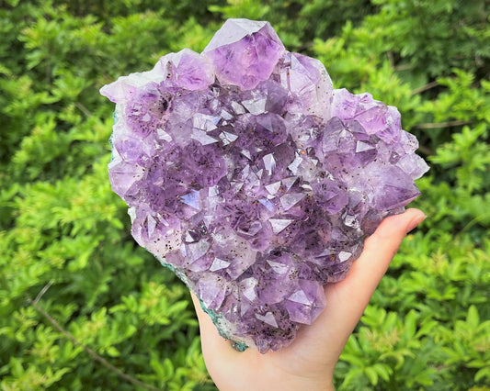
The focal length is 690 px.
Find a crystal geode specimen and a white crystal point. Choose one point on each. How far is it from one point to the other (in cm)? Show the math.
Crystal geode specimen: pixel (256, 176), depth ≈ 36.1 cm
White crystal point: pixel (240, 32), depth ≈ 36.1 cm
Offset across the image ≈ 7.6 cm
Depth offset = 36.1 - 36.1 = 0.0 cm
Straight-line distance = √(offset across the image² + depth offset²) = √(7.6² + 0.0²) = 7.6 cm
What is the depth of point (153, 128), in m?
0.379
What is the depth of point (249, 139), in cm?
36.3
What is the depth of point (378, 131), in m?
0.388
